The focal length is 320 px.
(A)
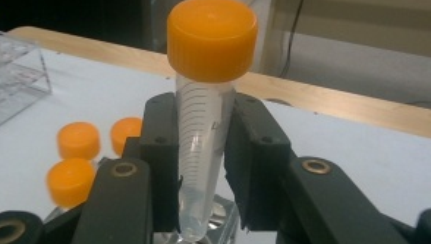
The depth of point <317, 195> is 6cm.
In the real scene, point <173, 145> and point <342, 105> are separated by 43cm, point to point.
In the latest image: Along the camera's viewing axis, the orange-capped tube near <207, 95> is 7cm out.
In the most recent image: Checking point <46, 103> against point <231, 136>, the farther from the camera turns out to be point <46, 103>.
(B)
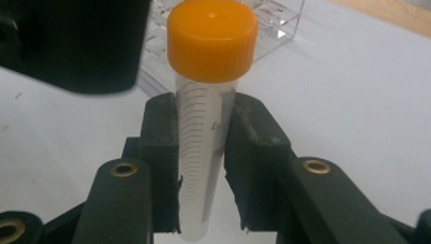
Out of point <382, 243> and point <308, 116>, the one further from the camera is point <308, 116>.
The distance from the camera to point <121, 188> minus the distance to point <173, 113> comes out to -2cm.
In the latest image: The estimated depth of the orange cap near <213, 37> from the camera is 6cm.
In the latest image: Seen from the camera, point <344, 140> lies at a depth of 27cm.
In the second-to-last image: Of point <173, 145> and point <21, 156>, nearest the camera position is point <173, 145>.
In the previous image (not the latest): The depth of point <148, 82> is 44cm.
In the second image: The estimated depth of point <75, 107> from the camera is 28cm.
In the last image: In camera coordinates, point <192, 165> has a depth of 9cm.
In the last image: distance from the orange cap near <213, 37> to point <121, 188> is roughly 3cm
